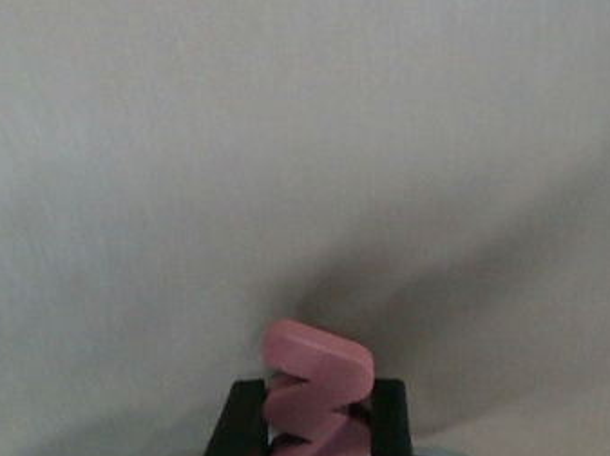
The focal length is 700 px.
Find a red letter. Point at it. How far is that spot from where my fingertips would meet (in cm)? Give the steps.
Where the fingertips would meet: at (318, 415), depth ≈ 16.4 cm
Red letter: at (312, 399), depth ≈ 14.4 cm
Forward = object depth - fingertip depth = 14.4 - 16.4 = -2.0 cm
Right of the fingertips ≈ 0.0 cm
Down from the fingertips ≈ -1.1 cm
Total distance = √(forward² + right² + down²) = √((-2.0)² + 0.0² + (-1.1)²) = 2.3 cm
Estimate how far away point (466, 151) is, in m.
0.158
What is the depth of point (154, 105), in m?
0.159
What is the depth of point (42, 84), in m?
0.160
